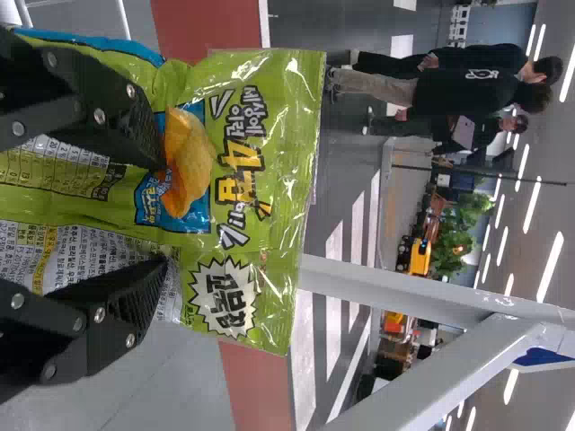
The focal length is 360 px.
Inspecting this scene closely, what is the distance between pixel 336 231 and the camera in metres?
4.116

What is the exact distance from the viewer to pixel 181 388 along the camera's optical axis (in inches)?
76.84

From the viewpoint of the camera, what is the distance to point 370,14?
12.976ft

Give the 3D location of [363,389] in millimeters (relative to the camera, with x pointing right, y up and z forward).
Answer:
(1628, -3995, 7969)

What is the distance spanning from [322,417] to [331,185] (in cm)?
371.8

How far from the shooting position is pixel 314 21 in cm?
278.2

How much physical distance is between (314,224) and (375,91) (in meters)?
1.334

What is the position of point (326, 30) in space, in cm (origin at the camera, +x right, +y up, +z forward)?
(30.1, 157.0, 301.8)

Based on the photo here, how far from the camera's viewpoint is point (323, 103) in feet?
10.245

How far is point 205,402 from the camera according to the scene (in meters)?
2.207

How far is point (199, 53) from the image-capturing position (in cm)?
166.4

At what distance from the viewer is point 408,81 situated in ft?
9.785

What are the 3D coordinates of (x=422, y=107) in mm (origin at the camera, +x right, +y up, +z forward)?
(1119, 909, 3009)

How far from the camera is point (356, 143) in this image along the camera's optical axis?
4.155 meters

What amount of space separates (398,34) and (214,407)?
5.294 m
